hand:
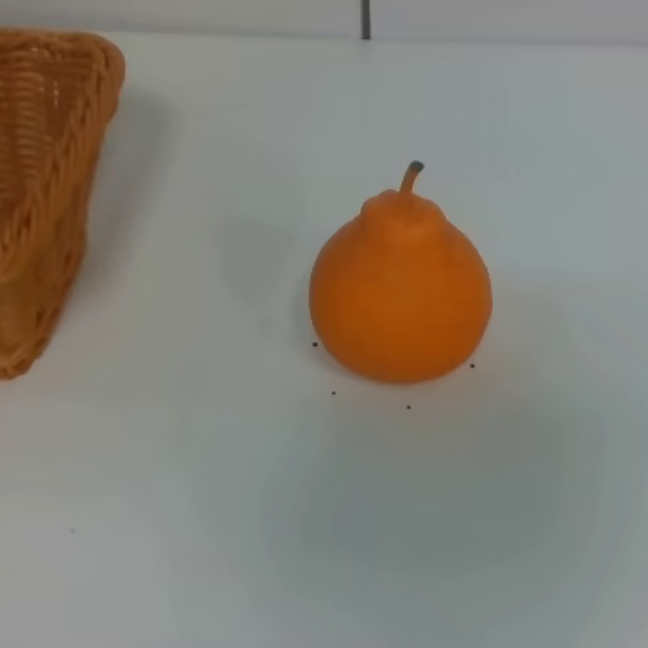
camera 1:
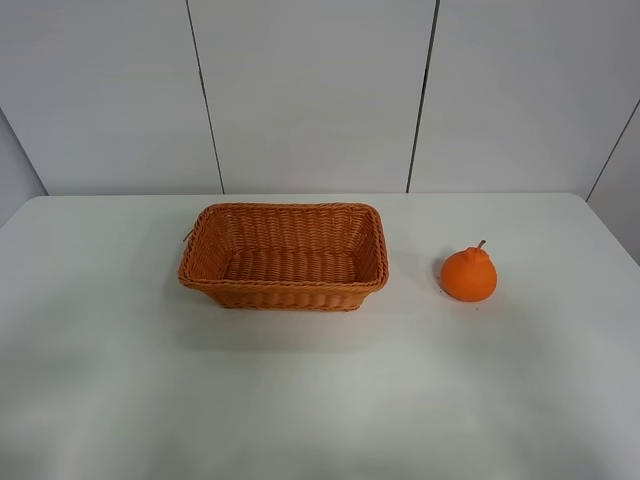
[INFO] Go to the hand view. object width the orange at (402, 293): 0.081 m
